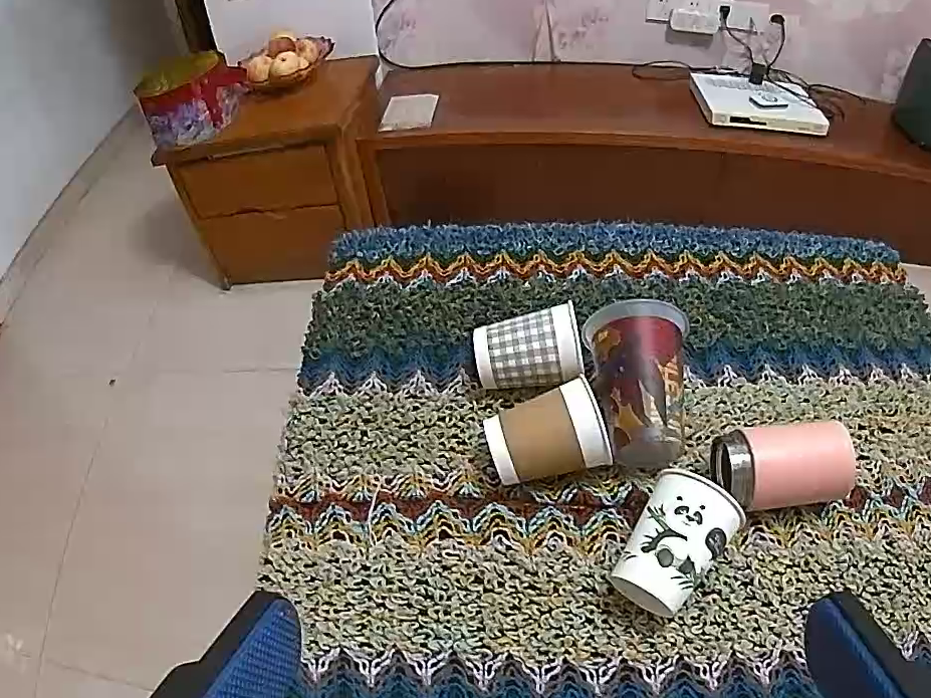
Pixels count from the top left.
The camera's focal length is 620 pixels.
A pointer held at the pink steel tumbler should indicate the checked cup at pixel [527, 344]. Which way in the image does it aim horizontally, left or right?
left
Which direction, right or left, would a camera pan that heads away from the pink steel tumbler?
left
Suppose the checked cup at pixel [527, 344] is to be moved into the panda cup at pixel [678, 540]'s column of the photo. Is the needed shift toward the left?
no
